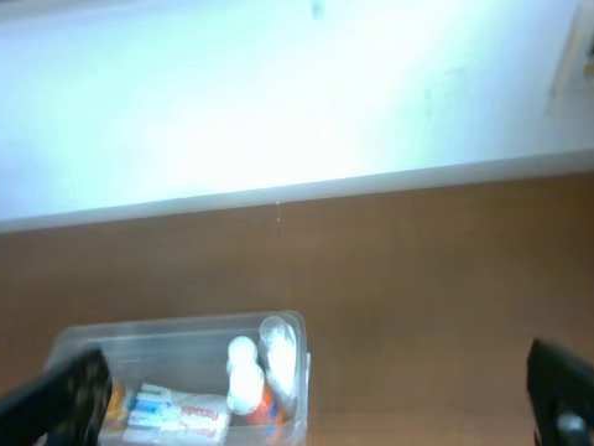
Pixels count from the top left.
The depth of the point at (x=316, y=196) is 75.6 centimetres.
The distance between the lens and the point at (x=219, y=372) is 55.3 centimetres.
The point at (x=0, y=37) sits 55.4 centimetres from the camera.
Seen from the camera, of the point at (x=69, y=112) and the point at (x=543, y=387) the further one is the point at (x=69, y=112).
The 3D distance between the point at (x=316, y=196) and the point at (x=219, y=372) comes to 35.6 centimetres.
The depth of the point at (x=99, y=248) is 74.6 centimetres.
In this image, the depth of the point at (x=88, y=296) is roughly 67.5 centimetres.
